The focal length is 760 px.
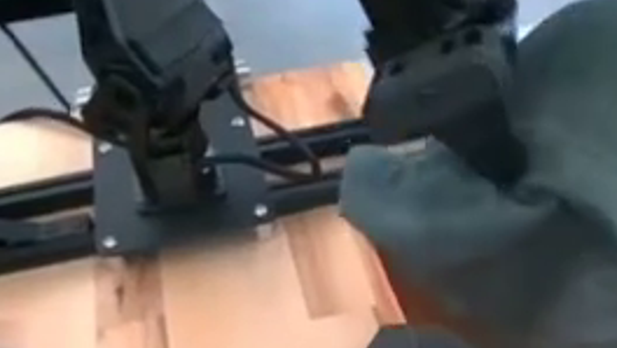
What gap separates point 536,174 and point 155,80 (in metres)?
0.231

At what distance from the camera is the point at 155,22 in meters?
0.470

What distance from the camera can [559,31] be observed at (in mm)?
405

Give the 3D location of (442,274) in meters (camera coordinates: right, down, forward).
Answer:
(0.070, 0.053, 0.389)

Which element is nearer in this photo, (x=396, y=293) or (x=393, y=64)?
(x=393, y=64)

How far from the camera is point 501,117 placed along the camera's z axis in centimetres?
35.4

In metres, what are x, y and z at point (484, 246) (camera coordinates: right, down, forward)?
(0.089, 0.037, 0.377)

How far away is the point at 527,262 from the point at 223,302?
0.223 m

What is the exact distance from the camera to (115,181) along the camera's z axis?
22.70 inches

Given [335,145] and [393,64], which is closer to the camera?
[393,64]

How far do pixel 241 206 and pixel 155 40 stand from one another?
0.139 m

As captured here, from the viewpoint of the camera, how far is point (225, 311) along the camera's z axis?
1.669 feet

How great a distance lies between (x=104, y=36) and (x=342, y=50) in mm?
1954

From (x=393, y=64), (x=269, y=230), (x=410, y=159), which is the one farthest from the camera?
(x=269, y=230)

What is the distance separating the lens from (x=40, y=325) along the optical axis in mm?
512

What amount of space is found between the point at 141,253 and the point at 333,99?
223 millimetres

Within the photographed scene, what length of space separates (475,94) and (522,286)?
135 mm

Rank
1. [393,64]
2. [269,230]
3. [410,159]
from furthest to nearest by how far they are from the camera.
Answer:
[269,230] → [410,159] → [393,64]

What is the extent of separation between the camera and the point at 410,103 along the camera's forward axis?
288mm

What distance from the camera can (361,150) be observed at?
0.439 m

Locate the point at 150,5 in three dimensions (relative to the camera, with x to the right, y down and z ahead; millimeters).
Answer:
(-94, -100, 471)

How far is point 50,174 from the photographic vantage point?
62.8 centimetres
